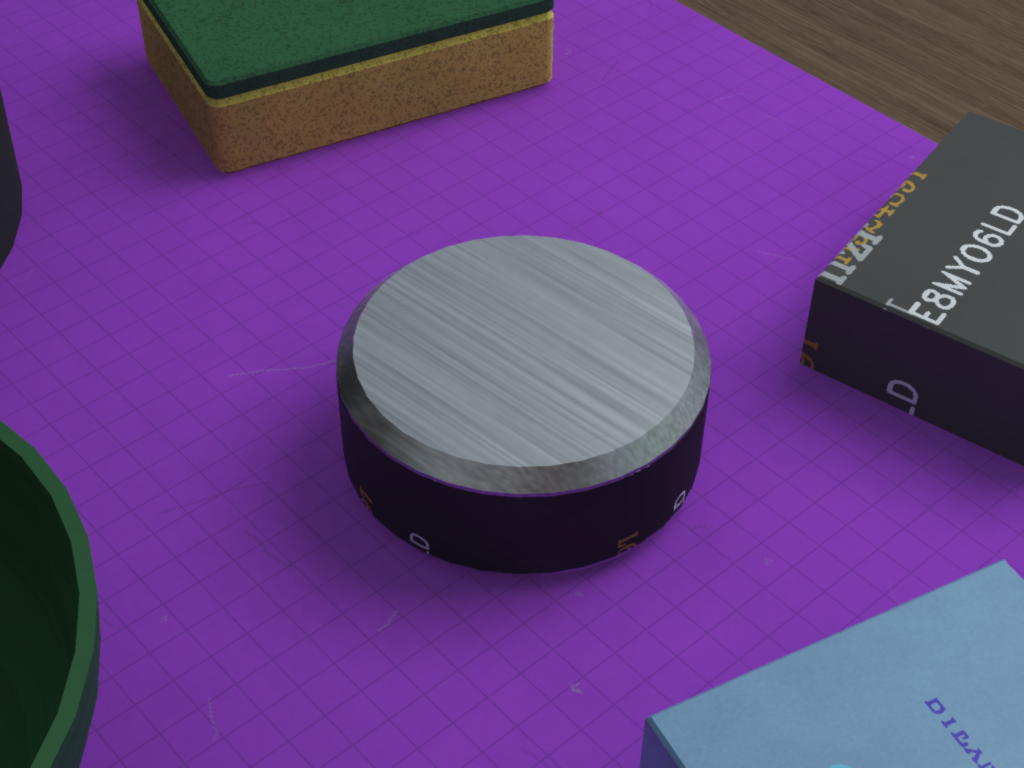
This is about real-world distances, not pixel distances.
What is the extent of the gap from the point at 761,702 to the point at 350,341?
0.12 metres

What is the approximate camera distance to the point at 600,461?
33.1 cm

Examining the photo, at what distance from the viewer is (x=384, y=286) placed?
36.9cm

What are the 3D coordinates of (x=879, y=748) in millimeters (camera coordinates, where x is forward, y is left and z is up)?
(290, -68, -67)

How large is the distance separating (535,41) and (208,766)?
25.2 centimetres

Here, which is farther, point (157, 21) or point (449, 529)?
point (157, 21)

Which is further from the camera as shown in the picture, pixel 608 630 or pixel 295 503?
pixel 295 503

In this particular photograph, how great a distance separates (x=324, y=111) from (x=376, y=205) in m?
0.03

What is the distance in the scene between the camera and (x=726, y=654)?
0.34 meters

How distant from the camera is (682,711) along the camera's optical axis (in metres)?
0.30

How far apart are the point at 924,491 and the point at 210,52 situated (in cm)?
23.0

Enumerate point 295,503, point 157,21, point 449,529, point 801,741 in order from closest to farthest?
point 801,741 → point 449,529 → point 295,503 → point 157,21

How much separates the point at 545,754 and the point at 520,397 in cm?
7.6

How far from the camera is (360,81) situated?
45.8 cm

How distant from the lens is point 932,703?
0.30 m

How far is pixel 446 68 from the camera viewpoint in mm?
469

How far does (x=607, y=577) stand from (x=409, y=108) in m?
0.18

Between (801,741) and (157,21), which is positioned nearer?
(801,741)

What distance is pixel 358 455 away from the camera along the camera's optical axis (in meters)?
0.35

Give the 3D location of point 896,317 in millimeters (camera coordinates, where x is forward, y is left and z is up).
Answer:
(374, -91, 16)

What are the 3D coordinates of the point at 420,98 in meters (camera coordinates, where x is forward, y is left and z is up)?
(0.472, 0.027, 0.085)

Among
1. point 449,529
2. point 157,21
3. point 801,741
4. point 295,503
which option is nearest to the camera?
point 801,741

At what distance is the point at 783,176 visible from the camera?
461 mm
